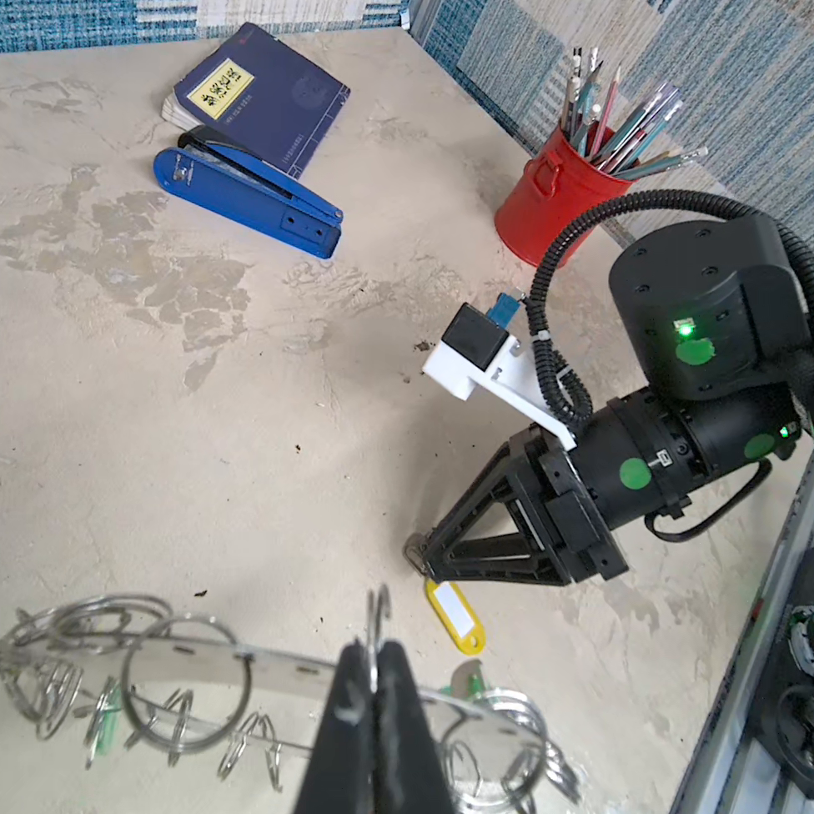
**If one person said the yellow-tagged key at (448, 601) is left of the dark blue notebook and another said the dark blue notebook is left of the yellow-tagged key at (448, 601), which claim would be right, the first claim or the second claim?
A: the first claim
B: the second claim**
B

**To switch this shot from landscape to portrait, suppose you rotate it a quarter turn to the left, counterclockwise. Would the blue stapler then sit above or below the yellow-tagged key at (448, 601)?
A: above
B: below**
B

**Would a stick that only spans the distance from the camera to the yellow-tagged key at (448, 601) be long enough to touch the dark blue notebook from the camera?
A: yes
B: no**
B

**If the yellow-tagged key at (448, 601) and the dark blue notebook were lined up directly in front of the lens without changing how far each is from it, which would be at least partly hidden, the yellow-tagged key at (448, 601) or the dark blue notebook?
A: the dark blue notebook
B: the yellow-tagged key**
A

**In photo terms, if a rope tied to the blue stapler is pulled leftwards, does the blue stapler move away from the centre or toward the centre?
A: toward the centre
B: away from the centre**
B

